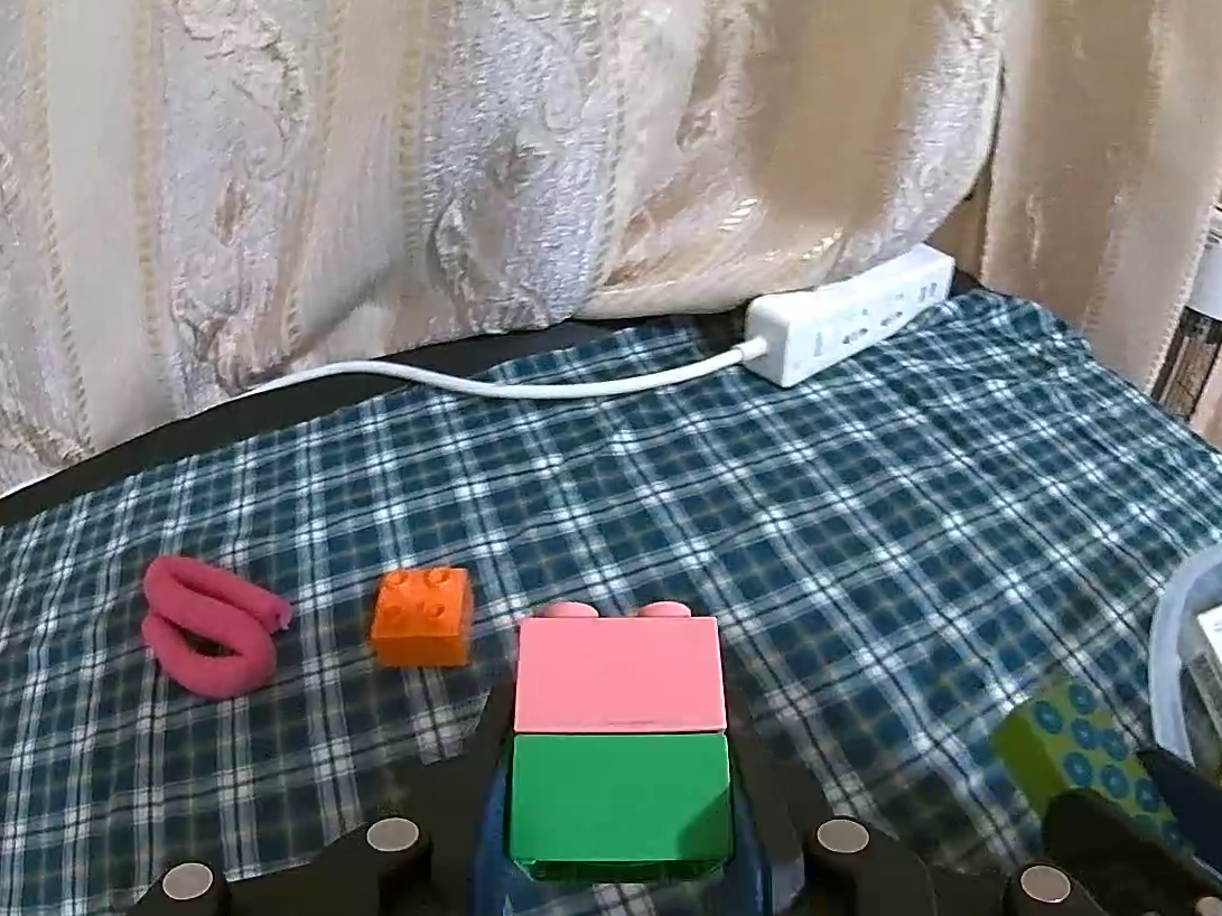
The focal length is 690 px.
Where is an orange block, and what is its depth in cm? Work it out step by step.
Location: (420, 611)
Edge pixels: (421, 570), (421, 665)
Apparent span = 665 - 570 = 95 px
Real span: about 3.4 cm
Depth = focal length * real span / apparent span = 690 * 3.4 / 95 = 24.7 cm
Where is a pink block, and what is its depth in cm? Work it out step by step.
Location: (588, 676)
Edge pixels: (517, 676), (721, 674)
Apparent span = sqrt((721 - 517)^2 + (676 - 674)^2) = 204 px
Real span: about 3.1 cm
Depth = focal length * real span / apparent span = 690 * 3.1 / 204 = 10.5 cm
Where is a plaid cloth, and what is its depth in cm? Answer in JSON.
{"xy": [924, 485], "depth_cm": 29.6}
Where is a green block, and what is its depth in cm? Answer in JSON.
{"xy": [600, 809], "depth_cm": 9.0}
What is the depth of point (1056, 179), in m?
0.43
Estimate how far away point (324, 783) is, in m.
0.20
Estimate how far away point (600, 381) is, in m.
0.37
